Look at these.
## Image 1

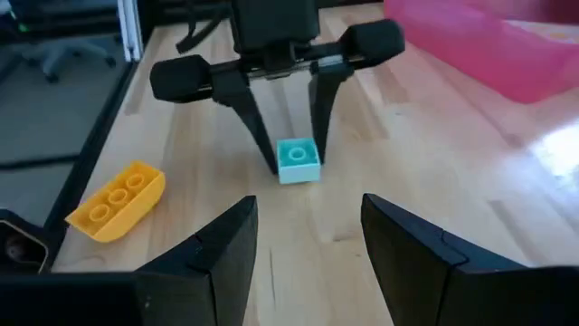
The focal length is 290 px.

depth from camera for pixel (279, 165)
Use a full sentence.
The range from the camera to pixel (279, 165) is 0.226m.

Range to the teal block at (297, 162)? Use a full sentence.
The photo places the teal block at (297, 162) at a depth of 0.228m.

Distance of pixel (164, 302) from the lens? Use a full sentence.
Looking through the camera, pixel (164, 302) is about 0.041m away.

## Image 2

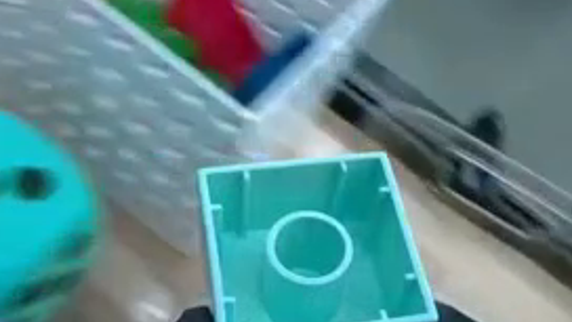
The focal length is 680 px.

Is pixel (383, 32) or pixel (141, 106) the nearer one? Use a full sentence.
Of the two, pixel (383, 32) and pixel (141, 106), the one nearest the camera is pixel (141, 106).

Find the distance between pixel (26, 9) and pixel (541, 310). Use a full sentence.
The distance separating pixel (26, 9) and pixel (541, 310) is roughly 0.355m.

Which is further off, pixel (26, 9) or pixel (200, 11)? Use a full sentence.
Comparing how far pixel (26, 9) and pixel (200, 11) are from the camera, the farther is pixel (200, 11).

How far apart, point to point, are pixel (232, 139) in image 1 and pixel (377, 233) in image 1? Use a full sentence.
The straight-line distance between pixel (232, 139) in image 1 and pixel (377, 233) in image 1 is 0.214m.

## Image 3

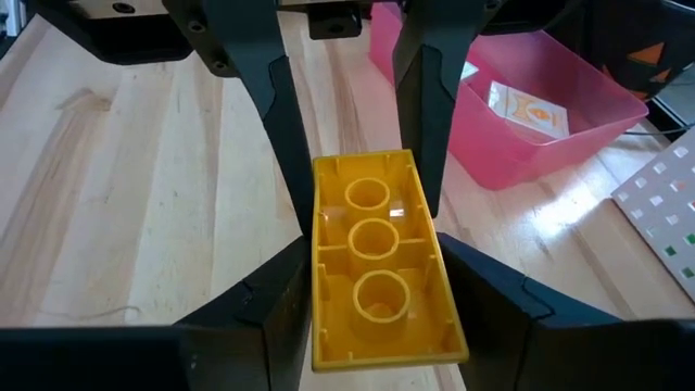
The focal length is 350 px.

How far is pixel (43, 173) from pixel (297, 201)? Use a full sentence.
Going straight from pixel (43, 173) to pixel (297, 201) covers 0.246m.

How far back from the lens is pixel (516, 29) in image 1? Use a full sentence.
From the lens, pixel (516, 29) in image 1 is about 0.264m away.

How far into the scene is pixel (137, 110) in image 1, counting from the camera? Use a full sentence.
The photo places pixel (137, 110) in image 1 at a depth of 0.329m.

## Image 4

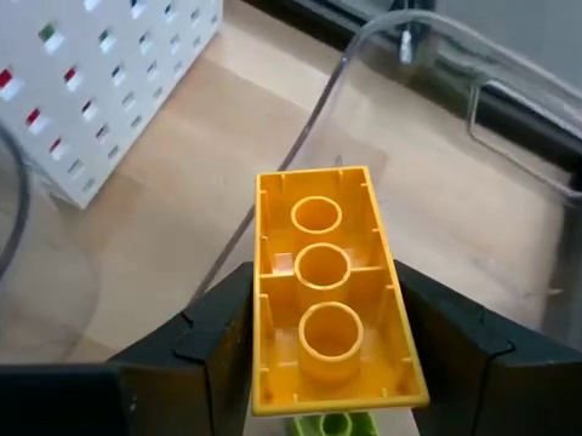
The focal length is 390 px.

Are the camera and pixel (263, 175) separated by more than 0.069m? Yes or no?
Yes.

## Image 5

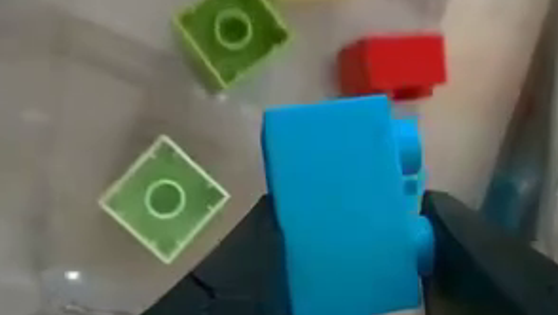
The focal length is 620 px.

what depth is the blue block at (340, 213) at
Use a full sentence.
The camera is separated from the blue block at (340, 213) by 0.091m.

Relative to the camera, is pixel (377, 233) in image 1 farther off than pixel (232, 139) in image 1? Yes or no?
No.

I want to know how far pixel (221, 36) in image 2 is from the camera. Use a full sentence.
By my estimate, pixel (221, 36) in image 2 is 0.436m from the camera.

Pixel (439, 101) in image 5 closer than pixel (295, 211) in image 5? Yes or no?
No.

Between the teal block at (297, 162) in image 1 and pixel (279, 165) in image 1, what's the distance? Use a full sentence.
Going straight from the teal block at (297, 162) in image 1 to pixel (279, 165) in image 1 covers 0.014m.

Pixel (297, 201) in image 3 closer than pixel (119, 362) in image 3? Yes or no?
No.

